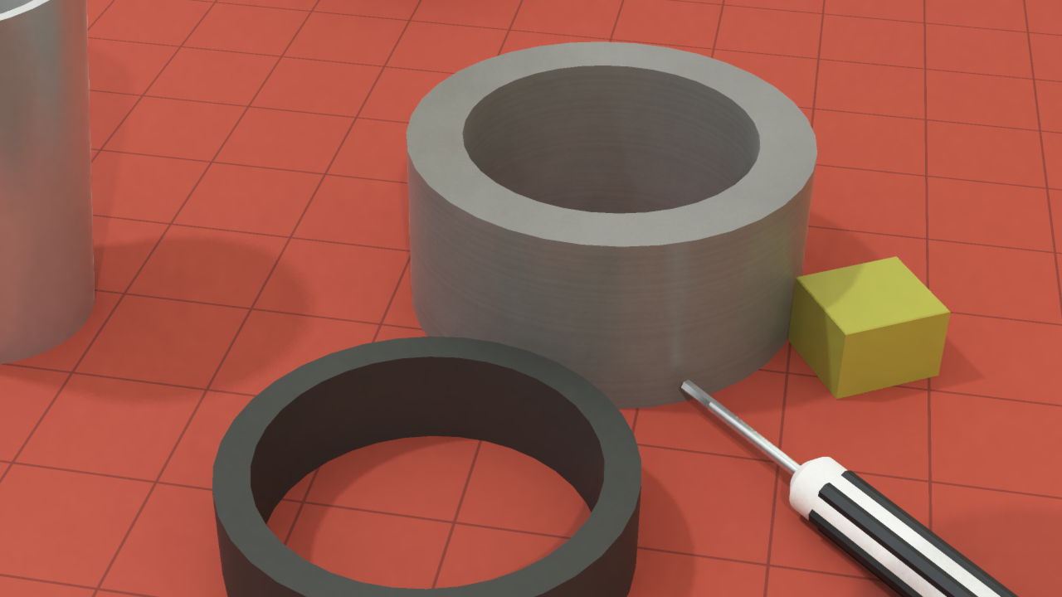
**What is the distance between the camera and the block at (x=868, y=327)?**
41.7 cm

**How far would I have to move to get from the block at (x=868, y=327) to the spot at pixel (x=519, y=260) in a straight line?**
8.7 cm

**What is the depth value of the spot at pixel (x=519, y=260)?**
40.4 cm

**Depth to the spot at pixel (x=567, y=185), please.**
48.9 cm

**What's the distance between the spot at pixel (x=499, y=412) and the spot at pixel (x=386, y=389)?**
2.7 cm

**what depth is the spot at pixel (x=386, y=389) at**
40.2 cm

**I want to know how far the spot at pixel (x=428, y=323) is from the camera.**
44.3 cm

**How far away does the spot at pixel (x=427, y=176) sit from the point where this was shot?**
41.9 cm

